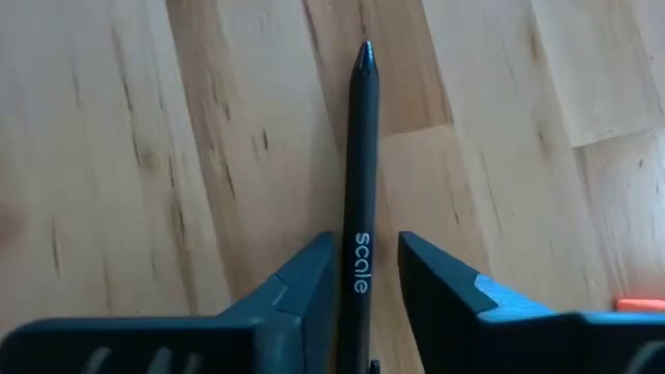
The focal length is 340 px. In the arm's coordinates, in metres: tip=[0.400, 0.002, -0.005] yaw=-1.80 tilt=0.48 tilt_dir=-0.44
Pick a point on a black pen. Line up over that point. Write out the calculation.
Black pen: pixel (357, 197)
Spot straight below the gripper: (371, 244)
Error right in the picture ≈ -0.005 m
Error up in the picture ≈ 0.014 m
Picture right, in the arm's axes = (cos(yaw), sin(yaw)) = (cos(-1.80), sin(-1.80)) = (-0.227, -0.974)
Picture up, in the arm's axes = (-sin(yaw), cos(yaw)) = (0.974, -0.227)
Move = error right × picture right + error up × picture up = -0.005 × (-0.227, -0.974) + 0.014 × (0.974, -0.227) = (0.015, 0.002) m
New position = tip + move = (0.400, 0.002) + (0.015, 0.002) = (0.415, 0.004) m
Distance to move = √(0.015² + 0.002²) = 0.015 m
Lined up already (within 0.02 m)? 0.015 < 0.02, so yes
